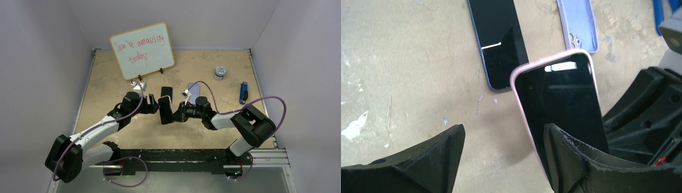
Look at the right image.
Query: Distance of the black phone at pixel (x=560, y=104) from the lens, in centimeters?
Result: 15.9 cm
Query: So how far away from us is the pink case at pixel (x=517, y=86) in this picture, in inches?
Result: 6.0 in
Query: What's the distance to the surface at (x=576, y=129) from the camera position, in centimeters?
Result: 16.8 cm
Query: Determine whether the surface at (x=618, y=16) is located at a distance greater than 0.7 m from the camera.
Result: No
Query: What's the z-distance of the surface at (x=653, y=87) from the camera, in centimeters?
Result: 17.4 cm
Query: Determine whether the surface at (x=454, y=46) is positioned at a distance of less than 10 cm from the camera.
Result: No
